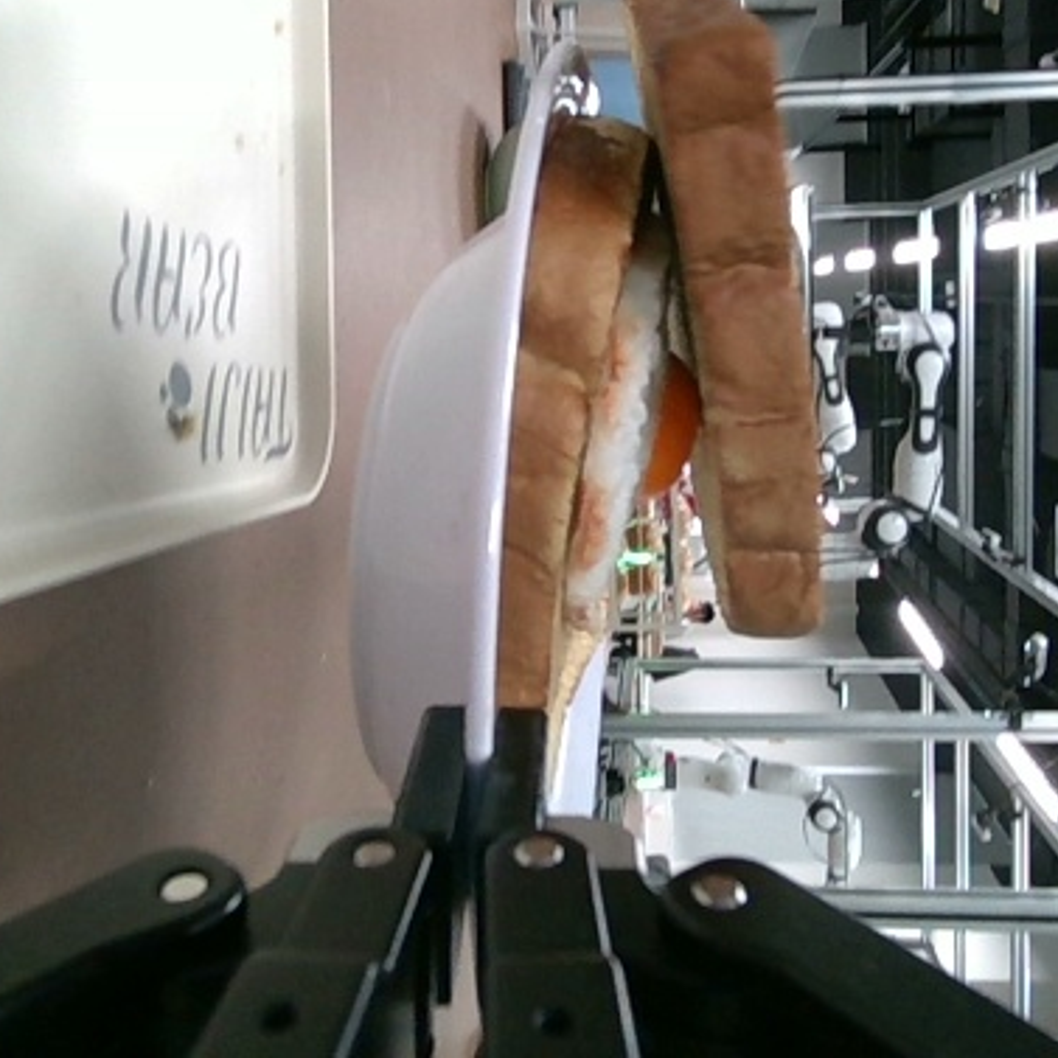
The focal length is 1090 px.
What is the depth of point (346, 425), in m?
0.467
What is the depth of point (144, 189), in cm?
28.3
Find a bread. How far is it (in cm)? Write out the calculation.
Position in the image: (705, 60)
Opposite edges: (684, 302), (798, 285)
Apparent size = sqrt((798 - 684)^2 + (302 - 285)^2) = 115 px
Real size: about 1.8 cm
Distance from the camera = focal length * real size / apparent size = 1090 * 1.8 / 115 = 17.1 cm
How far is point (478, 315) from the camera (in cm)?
17.1
